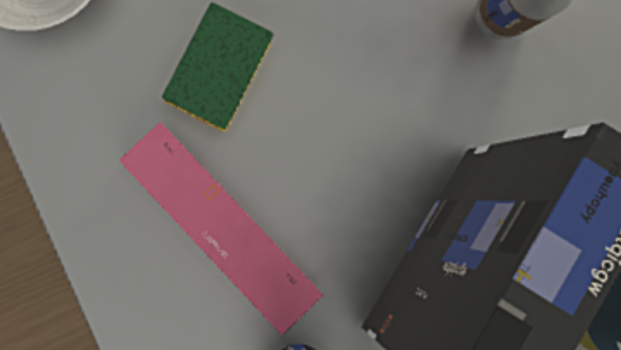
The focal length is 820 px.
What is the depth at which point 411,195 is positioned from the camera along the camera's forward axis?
0.77 m

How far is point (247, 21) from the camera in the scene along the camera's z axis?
0.72 m

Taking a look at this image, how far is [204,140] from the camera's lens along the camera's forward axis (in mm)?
750

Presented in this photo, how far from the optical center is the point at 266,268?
2.340 feet

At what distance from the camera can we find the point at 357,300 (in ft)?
2.50

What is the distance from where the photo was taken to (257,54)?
72.6cm
